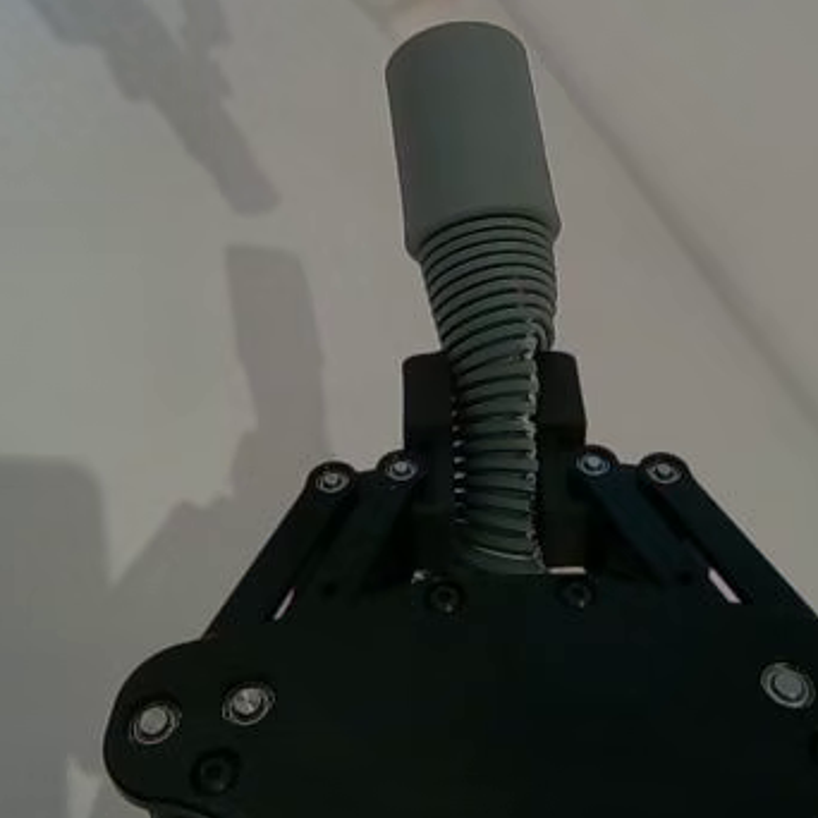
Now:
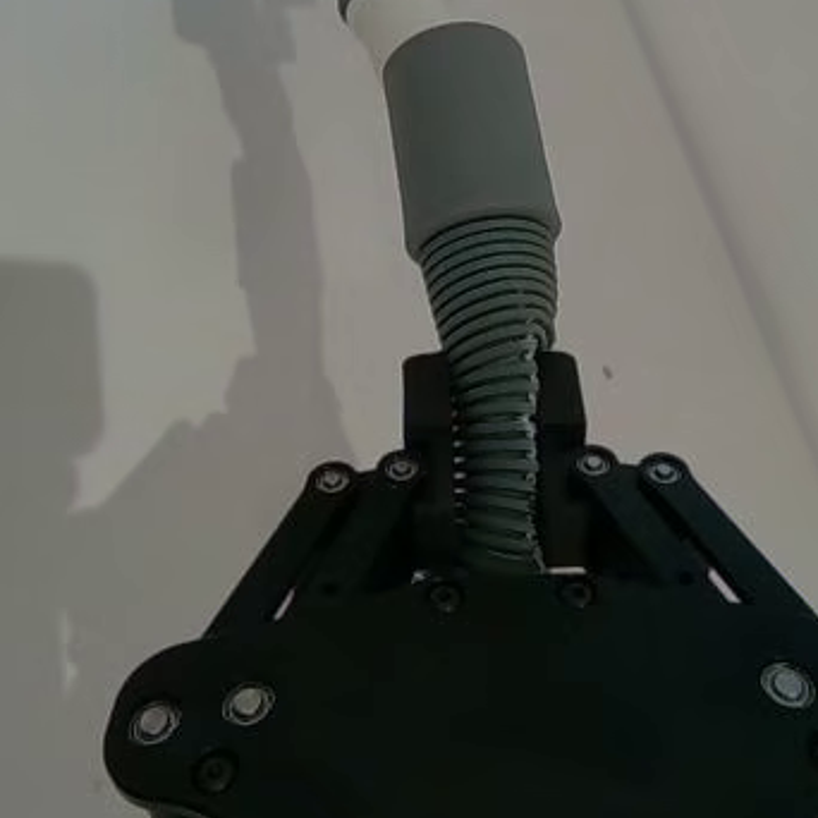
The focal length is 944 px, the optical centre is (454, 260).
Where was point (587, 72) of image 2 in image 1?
hidden
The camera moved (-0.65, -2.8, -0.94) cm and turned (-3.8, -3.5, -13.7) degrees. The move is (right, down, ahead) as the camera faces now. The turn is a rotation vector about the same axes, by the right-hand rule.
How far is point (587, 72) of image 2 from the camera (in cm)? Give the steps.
Match in image 1: hidden, so can't triangulate
Depth ≈ 49.1 cm
